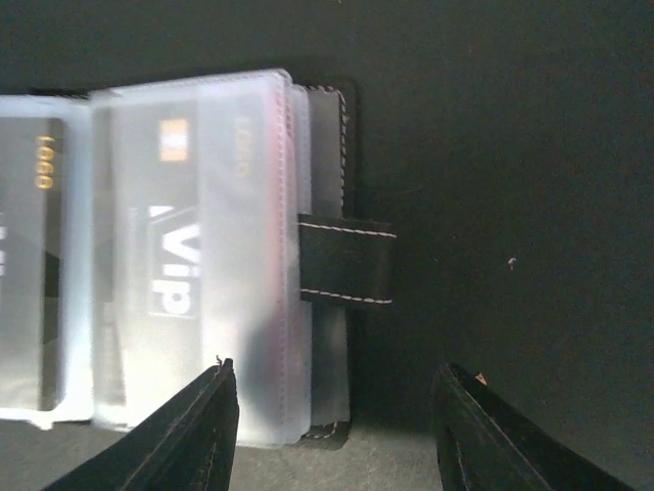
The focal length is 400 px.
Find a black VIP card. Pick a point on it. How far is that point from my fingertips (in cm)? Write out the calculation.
Where the fingertips would meet: pixel (334, 386), depth ≈ 9.6 cm
Black VIP card: pixel (33, 183), depth ≈ 11.5 cm
Forward = object depth - fingertip depth = 11.5 - 9.6 = 1.9 cm
Right of the fingertips ≈ -8.7 cm
Down from the fingertips ≈ -5.2 cm
Distance = sqrt(forward^2 + right^2 + down^2) = sqrt(1.9^2 + (-8.7)^2 + (-5.2)^2) = 10.3 cm
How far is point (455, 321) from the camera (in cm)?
11.1
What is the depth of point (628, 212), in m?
0.105
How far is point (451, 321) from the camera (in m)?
0.111
